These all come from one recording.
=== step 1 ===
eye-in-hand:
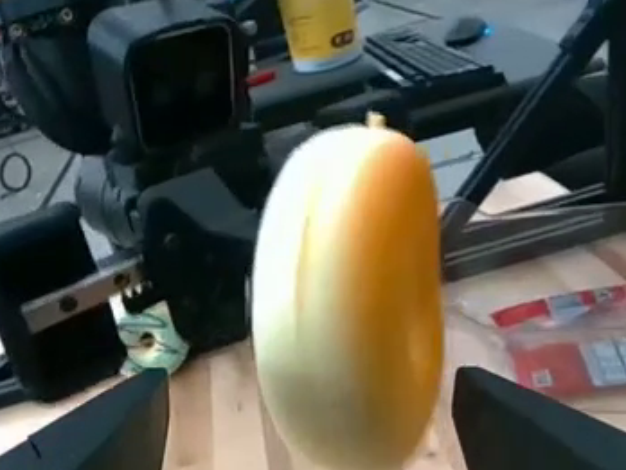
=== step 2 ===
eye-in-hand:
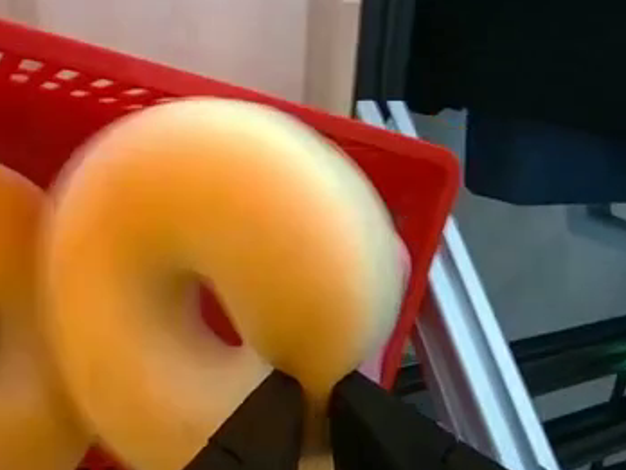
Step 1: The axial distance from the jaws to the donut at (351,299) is 8 mm.
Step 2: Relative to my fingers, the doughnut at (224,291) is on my left.
